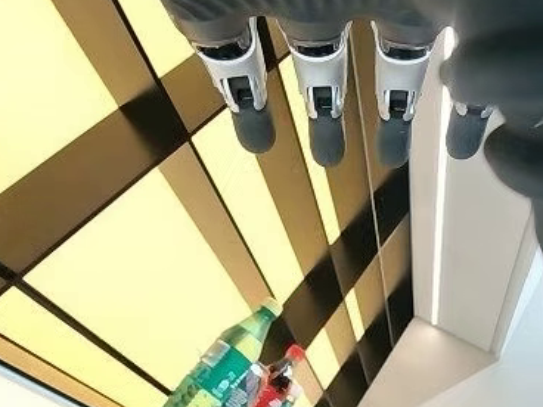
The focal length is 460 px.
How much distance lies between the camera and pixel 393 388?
1.278m

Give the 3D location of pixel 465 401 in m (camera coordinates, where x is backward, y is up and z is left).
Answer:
(-1.175, -0.554, -0.537)

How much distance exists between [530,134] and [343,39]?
0.077 meters

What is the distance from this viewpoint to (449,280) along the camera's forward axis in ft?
3.933

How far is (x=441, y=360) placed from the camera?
1.294m

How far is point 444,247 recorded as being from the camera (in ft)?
3.662

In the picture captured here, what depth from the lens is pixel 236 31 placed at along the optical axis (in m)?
0.101

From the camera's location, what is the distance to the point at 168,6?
96 mm

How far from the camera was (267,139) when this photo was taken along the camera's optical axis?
16.7cm

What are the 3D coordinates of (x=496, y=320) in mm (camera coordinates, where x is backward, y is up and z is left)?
(-1129, -311, -597)

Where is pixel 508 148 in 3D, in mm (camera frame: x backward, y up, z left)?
(-65, 8, -35)

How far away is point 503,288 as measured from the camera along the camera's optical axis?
1022 mm

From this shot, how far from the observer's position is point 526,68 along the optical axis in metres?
0.054
